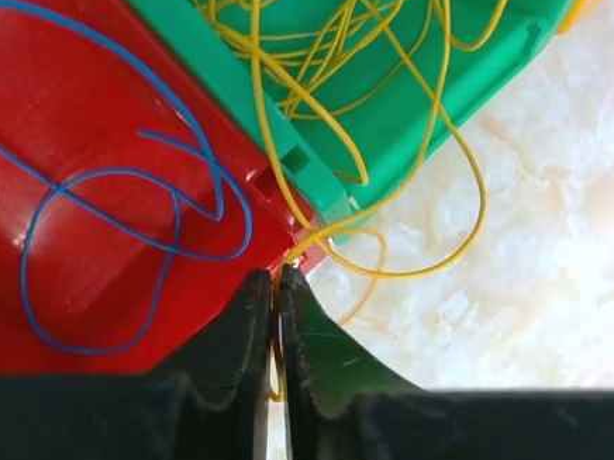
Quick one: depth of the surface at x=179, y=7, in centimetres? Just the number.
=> 13.1
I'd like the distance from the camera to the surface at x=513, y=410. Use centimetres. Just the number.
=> 3.4
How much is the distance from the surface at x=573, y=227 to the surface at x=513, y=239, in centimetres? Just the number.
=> 3.8
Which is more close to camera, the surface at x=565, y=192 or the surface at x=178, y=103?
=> surface at x=178, y=103
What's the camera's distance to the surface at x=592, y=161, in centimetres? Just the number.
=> 28.9
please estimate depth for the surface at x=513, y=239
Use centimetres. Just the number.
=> 28.8
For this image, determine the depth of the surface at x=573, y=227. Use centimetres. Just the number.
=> 29.8
